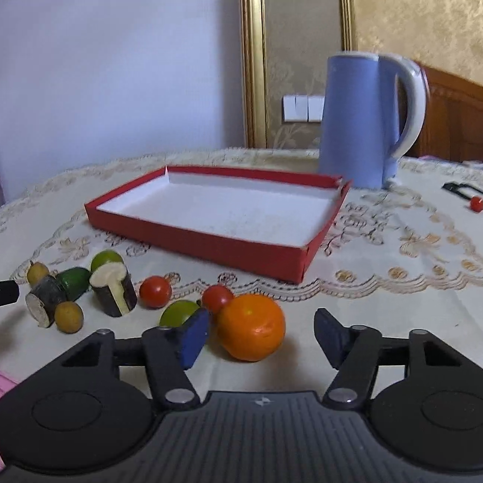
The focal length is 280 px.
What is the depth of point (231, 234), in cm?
30.7
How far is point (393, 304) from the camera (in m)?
0.203
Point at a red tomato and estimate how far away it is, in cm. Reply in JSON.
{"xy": [156, 289], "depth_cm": 20.5}
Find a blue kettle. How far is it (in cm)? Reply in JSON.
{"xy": [362, 145], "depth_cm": 40.1}
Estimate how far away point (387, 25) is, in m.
0.761
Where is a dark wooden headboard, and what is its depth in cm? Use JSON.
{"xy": [470, 121], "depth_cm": 89.7}
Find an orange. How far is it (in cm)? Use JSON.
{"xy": [251, 322], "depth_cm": 16.0}
